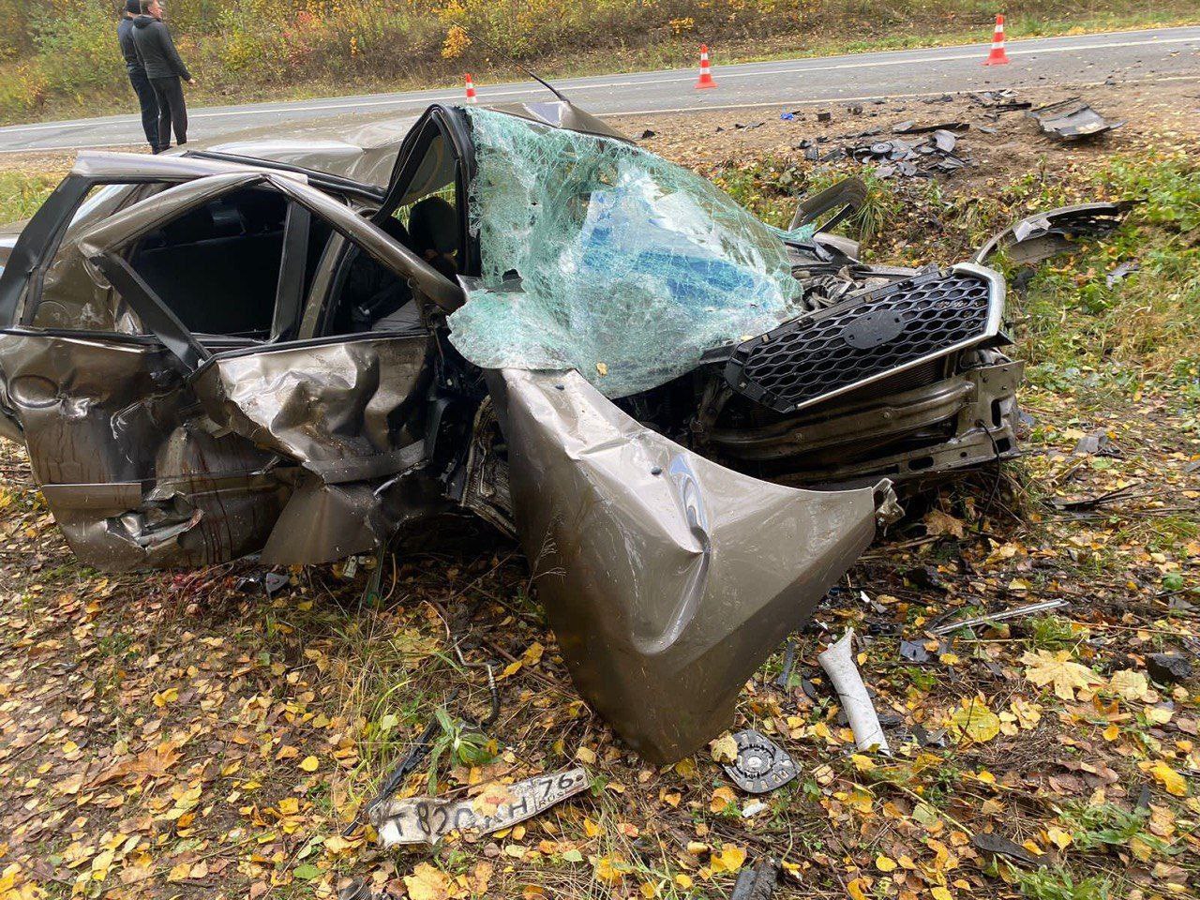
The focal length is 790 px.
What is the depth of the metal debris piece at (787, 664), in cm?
274.8
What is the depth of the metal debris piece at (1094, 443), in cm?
381.2
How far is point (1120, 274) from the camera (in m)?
4.984
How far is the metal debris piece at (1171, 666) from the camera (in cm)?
251.2
